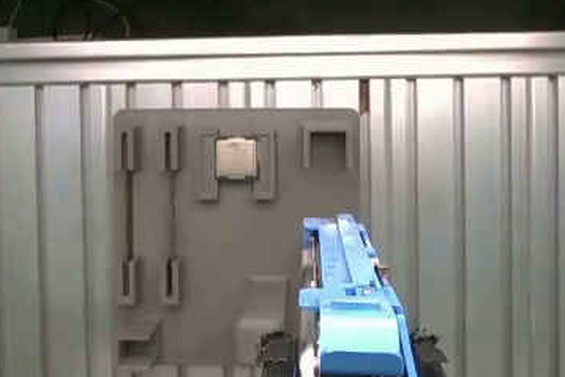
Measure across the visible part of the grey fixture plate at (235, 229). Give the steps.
Physical size ~ 22.4 cm
Opposite edges: (233, 109), (233, 371)
Size in pixels = 371 - 109 = 262 px
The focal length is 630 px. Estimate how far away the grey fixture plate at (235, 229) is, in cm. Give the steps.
Distance from the camera = focal length * physical size / size in pixels = 630 * 22.4 / 262 = 53.9 cm
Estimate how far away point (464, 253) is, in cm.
53.0
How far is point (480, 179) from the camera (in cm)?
52.9
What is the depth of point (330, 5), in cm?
135.6
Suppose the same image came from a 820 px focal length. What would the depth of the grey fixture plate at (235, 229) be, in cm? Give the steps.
Distance from the camera = focal length * physical size / size in pixels = 820 * 22.4 / 262 = 70.1 cm
